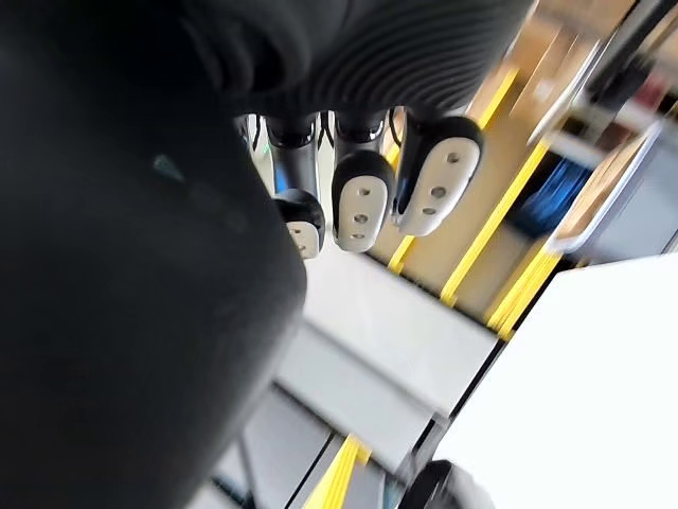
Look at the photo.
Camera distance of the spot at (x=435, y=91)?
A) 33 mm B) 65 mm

B

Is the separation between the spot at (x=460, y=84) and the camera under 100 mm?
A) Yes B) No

A

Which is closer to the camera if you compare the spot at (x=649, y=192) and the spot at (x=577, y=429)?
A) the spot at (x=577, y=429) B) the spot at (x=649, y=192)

A

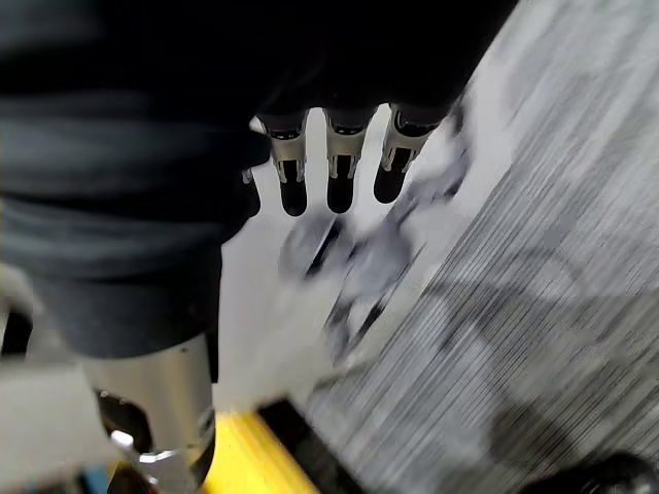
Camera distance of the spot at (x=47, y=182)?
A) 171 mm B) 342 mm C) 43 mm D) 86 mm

C

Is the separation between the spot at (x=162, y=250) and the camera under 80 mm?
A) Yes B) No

A

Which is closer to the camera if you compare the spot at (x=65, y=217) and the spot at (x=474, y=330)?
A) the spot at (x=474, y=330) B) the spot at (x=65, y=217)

B

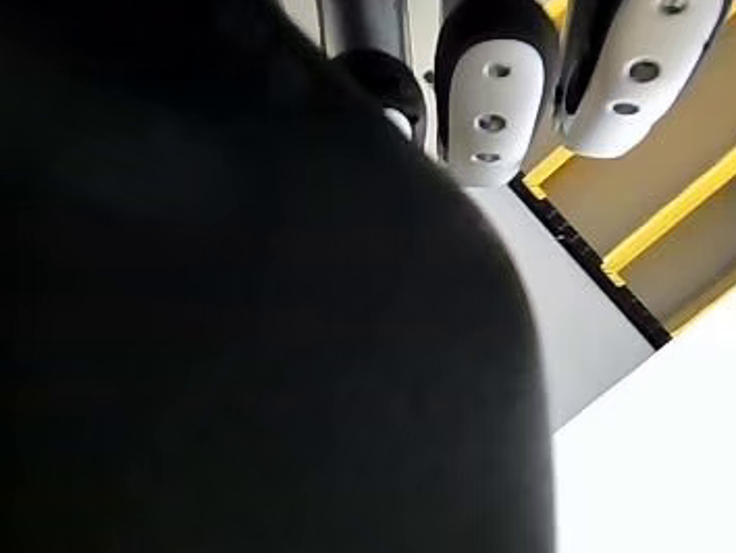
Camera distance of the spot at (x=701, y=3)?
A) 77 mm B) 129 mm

A

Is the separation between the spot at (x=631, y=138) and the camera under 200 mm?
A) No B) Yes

B

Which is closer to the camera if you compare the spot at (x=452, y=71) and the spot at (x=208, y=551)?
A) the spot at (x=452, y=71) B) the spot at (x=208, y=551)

B

